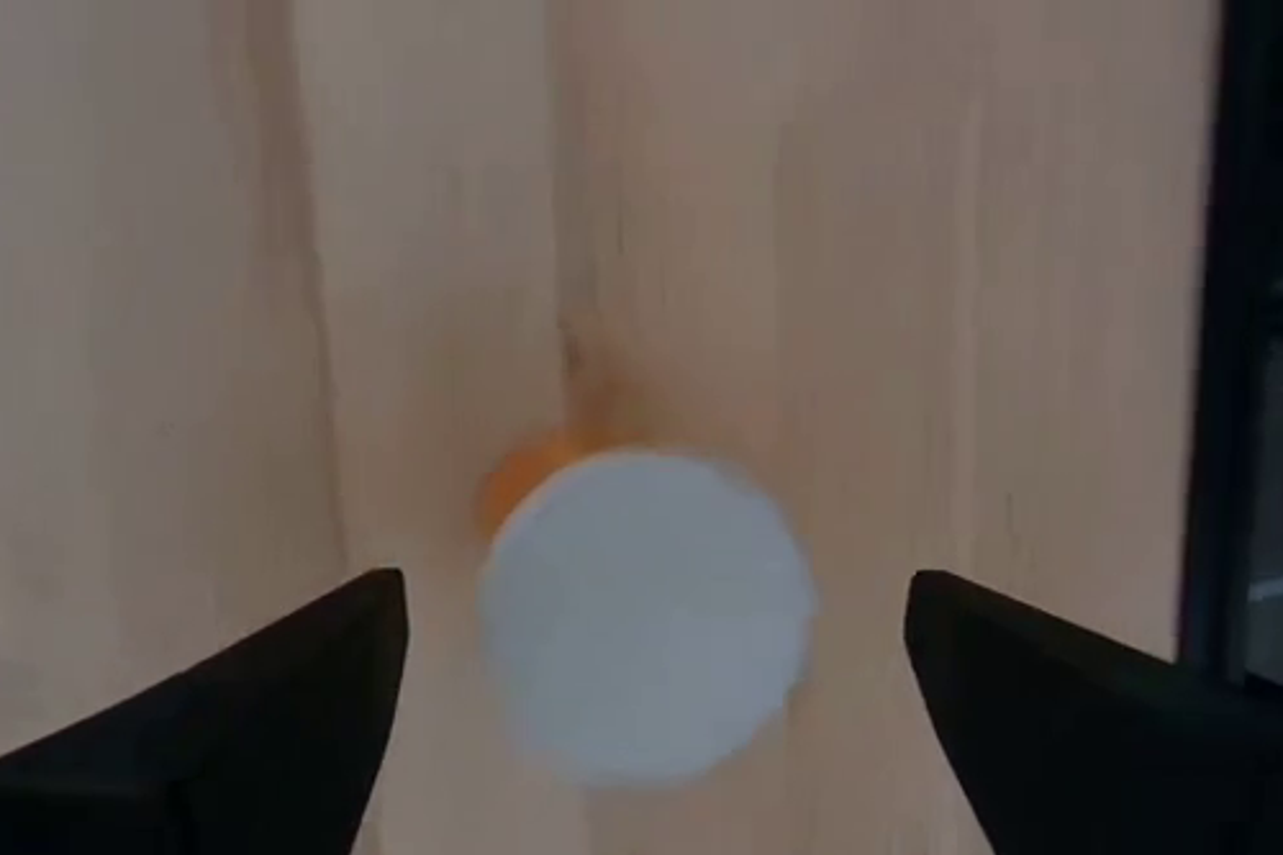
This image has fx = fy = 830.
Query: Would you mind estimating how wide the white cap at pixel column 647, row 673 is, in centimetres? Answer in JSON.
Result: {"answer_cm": 4.5}
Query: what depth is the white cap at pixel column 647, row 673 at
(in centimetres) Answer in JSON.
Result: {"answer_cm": 11.3}
